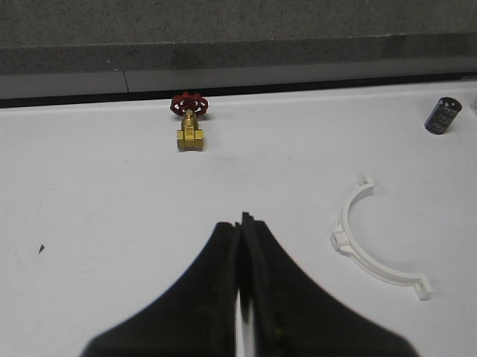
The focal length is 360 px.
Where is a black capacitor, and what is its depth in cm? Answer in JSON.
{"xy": [448, 108], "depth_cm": 49.0}
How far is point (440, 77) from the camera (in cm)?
60.9
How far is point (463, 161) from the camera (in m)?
0.49
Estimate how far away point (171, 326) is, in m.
0.06
